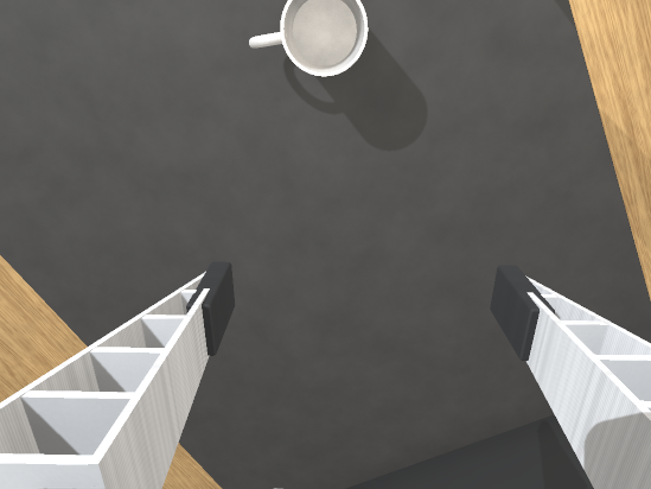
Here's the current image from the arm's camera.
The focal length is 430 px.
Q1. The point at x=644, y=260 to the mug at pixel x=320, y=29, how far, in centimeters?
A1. Around 132.8cm

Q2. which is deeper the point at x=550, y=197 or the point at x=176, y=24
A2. The point at x=550, y=197

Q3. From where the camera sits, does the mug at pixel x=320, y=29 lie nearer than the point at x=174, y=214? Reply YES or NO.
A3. YES

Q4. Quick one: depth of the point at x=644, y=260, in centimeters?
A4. Around 131.2cm

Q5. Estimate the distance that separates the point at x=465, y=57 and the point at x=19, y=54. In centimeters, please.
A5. Around 50.4cm

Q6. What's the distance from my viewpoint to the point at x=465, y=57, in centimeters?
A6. Around 47.8cm

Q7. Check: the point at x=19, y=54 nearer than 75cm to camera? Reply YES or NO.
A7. YES

